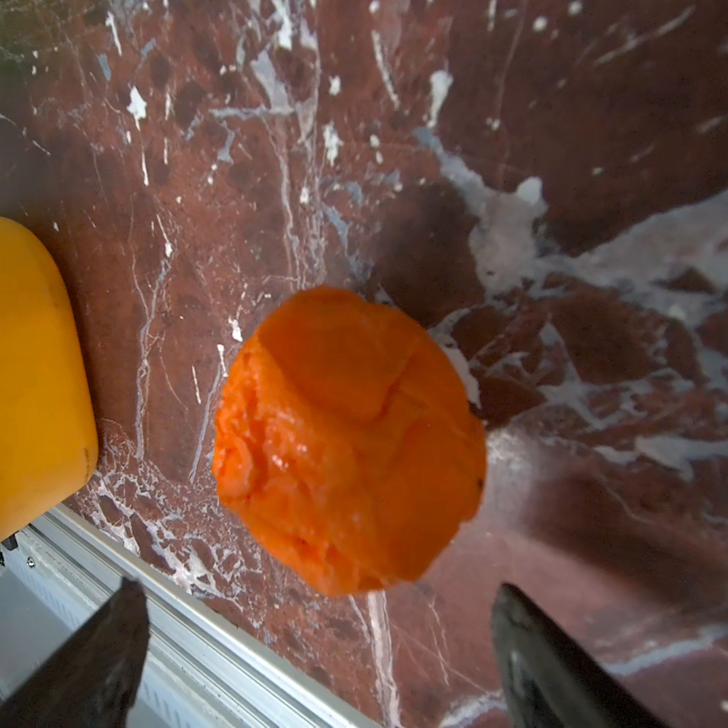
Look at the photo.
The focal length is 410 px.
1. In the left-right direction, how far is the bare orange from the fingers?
0.6cm to the right
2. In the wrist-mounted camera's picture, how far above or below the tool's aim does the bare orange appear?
4.5cm up
